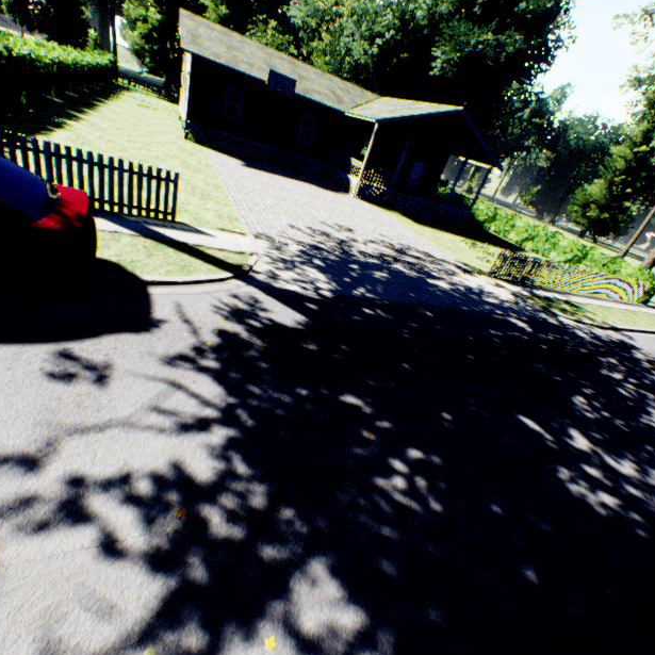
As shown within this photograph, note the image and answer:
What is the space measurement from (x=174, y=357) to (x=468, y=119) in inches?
954

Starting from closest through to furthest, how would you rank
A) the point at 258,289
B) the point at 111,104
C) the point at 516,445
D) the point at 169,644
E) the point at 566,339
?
the point at 169,644
the point at 516,445
the point at 258,289
the point at 566,339
the point at 111,104

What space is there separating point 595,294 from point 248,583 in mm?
22274

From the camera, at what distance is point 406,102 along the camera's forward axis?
25224mm

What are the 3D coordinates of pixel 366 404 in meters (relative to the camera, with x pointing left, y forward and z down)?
(-0.59, 5.12, 1.15)

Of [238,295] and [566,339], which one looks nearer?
[238,295]

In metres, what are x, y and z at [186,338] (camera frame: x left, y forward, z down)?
(2.14, 5.19, 0.16)

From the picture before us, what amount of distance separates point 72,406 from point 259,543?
8.06ft

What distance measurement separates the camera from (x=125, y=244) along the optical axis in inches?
274

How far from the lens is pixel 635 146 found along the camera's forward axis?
61.3 metres

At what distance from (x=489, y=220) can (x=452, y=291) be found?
23008 millimetres

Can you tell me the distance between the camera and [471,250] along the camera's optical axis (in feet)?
62.5

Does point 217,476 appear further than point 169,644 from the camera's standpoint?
Yes

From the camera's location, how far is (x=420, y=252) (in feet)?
48.5

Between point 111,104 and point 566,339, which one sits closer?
point 566,339

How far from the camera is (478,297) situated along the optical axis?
11522 mm

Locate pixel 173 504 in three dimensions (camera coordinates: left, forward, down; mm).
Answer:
(1415, 3118, 1618)

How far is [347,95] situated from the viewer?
2532cm

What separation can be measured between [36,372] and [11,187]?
250 centimetres

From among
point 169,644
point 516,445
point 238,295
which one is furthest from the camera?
point 238,295

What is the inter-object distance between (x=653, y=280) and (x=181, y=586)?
27352 mm

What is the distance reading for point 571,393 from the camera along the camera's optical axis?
755 cm

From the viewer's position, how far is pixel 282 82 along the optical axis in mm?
20282
